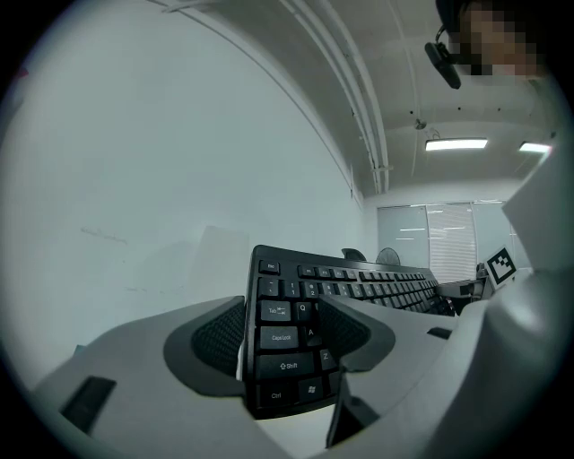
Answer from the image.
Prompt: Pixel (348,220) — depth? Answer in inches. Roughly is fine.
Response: 66 in.

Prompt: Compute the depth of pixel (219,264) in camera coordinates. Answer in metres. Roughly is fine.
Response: 0.27 m.

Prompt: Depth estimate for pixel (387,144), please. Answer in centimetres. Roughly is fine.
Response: 234 cm.

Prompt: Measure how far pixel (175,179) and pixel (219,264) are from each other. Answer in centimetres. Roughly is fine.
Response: 28 cm.

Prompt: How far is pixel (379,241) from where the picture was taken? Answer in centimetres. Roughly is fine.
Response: 266 cm.

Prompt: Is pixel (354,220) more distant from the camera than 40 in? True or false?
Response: True.

